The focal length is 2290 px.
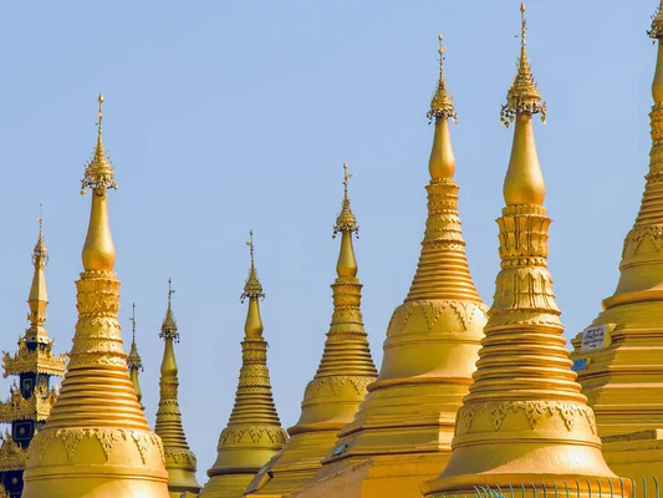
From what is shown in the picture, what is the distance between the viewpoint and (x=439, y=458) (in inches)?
1705

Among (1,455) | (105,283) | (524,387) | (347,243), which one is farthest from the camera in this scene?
(1,455)

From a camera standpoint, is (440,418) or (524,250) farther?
(440,418)

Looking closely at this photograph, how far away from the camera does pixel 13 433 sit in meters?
65.9

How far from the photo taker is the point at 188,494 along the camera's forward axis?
64.2 metres

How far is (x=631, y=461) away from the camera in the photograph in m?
39.2

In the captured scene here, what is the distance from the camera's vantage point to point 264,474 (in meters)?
53.6

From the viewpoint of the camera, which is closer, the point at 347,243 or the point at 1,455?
the point at 347,243

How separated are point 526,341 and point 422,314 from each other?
9086 millimetres

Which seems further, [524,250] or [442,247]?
[442,247]

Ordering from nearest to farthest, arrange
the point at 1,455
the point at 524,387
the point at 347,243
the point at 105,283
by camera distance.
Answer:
1. the point at 524,387
2. the point at 105,283
3. the point at 347,243
4. the point at 1,455

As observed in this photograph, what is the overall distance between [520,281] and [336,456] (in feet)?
35.3

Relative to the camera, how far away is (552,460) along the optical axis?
3502cm

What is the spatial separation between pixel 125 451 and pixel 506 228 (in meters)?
8.26

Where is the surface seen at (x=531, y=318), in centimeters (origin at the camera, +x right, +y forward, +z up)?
(317, 3636, -109)

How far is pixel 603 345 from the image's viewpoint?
44377mm

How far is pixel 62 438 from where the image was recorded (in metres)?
40.6

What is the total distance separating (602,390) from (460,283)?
394 cm

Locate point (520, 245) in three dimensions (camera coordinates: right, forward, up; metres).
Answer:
(3.06, 37.18, 0.05)

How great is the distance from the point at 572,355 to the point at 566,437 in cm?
1039

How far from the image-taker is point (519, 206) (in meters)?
37.1

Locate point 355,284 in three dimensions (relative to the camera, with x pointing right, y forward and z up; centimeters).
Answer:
(55, 5341, -83)

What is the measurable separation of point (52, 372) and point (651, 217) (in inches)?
1015
